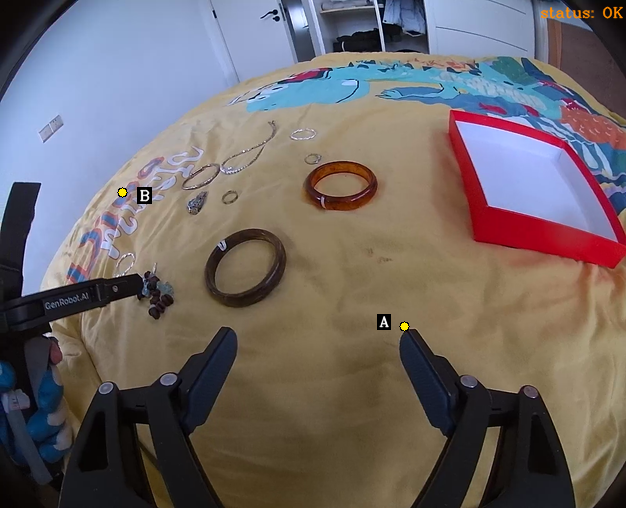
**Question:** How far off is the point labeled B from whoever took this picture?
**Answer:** 41.7 cm.

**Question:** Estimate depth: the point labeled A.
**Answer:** 14.6 cm.

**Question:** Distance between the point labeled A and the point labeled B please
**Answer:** 63.0 cm.

